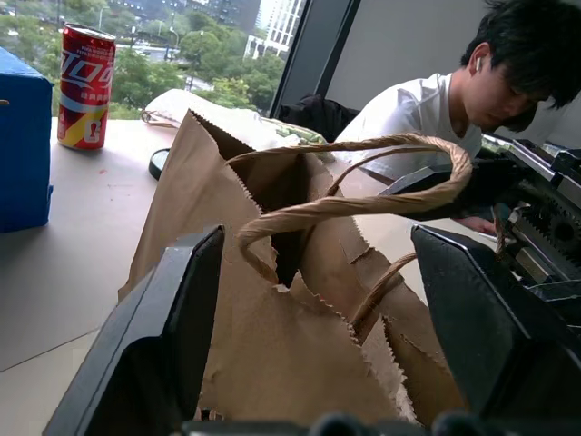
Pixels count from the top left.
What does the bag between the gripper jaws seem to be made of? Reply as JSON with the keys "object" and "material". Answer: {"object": "bag", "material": "paper"}
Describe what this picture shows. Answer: A torn brown paper bag with twisted handles sits between two black gripper jaws on a pale table, with a red drink can and a blue object to the left, a person in a white shirt looking down at the right, and a window behind.
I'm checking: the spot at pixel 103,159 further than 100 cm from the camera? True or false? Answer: False
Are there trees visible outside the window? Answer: Yes, there are trees outside.
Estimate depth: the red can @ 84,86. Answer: Roughly 41.6 cm
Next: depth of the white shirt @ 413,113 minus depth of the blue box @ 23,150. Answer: Roughly 62.2 cm
